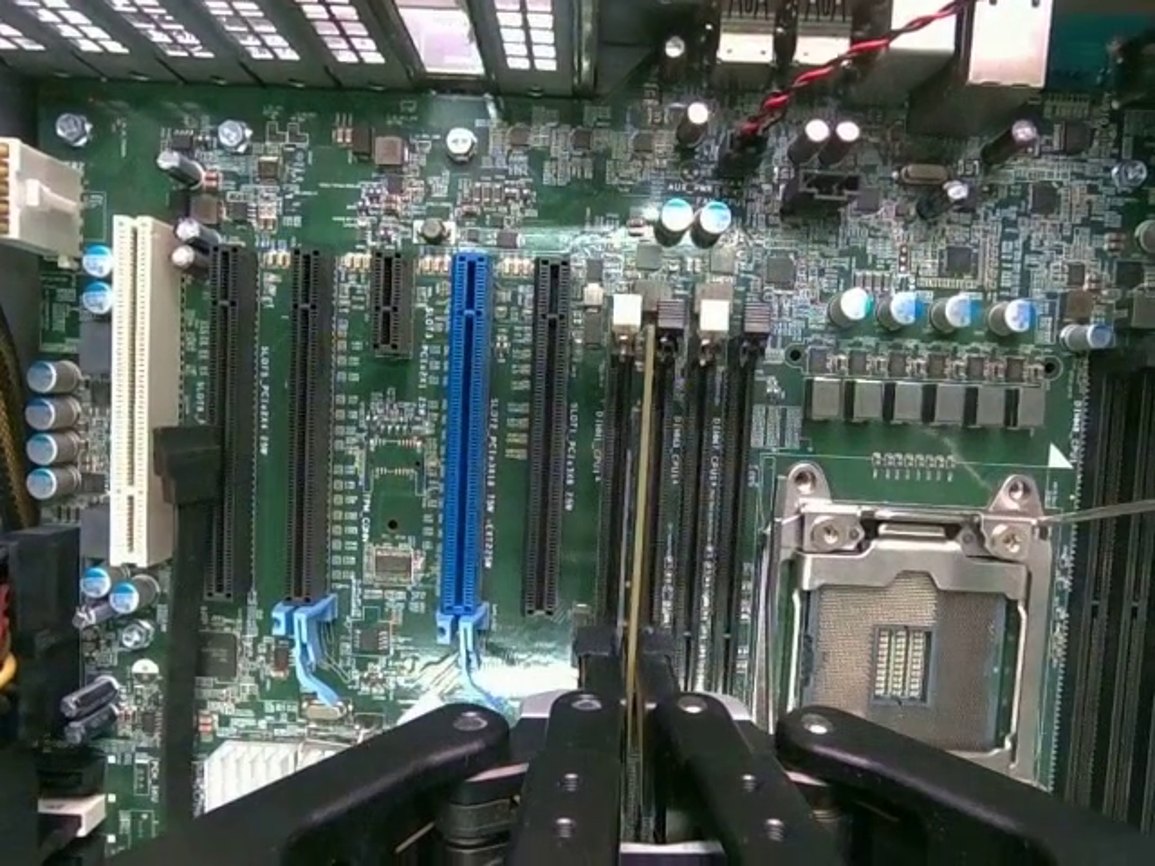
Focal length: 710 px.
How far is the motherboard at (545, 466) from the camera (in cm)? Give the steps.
Physical span: about 26.6 cm
Edges: (76, 466), (1078, 466)
Span in pixels = 1078 - 76 = 1002 px
Depth = focal length * physical span / span in pixels = 710 * 26.6 / 1002 = 18.8 cm
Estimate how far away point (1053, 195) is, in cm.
18.2
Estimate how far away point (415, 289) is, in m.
0.186
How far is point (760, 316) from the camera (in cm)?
16.6
